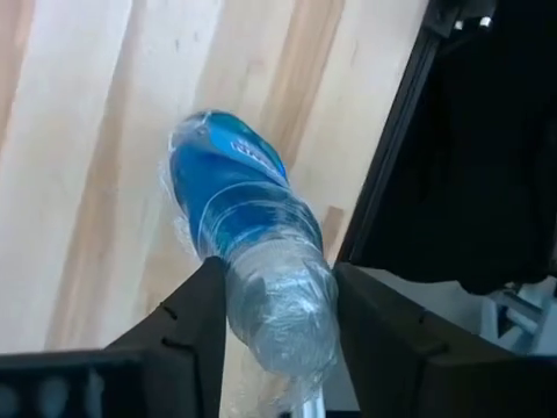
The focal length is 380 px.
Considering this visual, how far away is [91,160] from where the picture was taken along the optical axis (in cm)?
20.8

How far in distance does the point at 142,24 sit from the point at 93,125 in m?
0.062

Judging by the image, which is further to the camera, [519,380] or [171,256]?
[171,256]

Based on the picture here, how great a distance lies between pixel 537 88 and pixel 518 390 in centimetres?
65.4

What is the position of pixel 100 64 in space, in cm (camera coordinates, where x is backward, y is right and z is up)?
(-19.8, -9.7, 7.9)

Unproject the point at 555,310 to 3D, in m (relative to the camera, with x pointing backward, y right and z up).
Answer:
(-0.602, 0.424, -0.156)

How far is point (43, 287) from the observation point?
0.700 ft

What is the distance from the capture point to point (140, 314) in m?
0.243

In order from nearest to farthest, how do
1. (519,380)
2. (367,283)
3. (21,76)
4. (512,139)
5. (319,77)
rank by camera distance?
(519,380), (367,283), (21,76), (319,77), (512,139)

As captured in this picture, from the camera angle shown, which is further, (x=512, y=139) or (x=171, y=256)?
(x=512, y=139)

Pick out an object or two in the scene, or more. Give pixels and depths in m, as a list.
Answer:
- blue bottle [238,203]: 0.126 m

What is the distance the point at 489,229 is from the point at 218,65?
21.95 inches

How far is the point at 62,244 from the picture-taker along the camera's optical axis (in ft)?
0.696

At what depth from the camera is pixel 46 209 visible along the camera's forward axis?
0.204 metres

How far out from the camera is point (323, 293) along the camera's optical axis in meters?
0.096

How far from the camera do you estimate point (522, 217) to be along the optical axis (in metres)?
0.625

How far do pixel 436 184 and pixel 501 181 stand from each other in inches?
4.40

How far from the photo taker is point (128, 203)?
0.223 m
